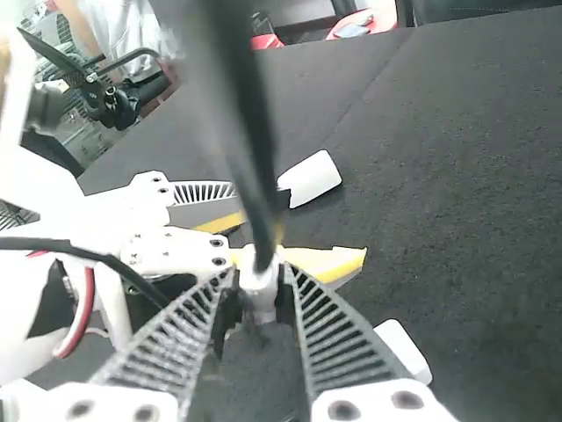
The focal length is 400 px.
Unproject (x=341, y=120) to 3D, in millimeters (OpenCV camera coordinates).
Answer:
(58, -76, 357)

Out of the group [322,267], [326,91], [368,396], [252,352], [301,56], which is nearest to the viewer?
[368,396]

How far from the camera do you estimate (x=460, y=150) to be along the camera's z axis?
268 millimetres

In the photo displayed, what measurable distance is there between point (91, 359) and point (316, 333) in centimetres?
26.8

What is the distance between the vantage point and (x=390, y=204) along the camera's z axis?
0.872 feet

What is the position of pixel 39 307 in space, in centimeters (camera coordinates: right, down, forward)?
(-9.1, 3.9, 15.5)

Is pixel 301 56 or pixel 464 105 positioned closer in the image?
pixel 464 105

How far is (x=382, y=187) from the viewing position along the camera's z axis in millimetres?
280

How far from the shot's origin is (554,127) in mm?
245

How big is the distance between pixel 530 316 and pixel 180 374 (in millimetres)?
171

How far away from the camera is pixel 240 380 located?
23.4cm

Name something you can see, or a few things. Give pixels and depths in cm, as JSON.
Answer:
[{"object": "plug", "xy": [257, 289], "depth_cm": 11.2}]

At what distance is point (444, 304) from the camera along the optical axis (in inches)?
8.12

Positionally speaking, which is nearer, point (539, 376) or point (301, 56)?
point (539, 376)

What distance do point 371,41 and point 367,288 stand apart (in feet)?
0.968

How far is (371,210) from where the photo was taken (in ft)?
0.886

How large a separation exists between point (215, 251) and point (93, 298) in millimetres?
50

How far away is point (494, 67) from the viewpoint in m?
0.306
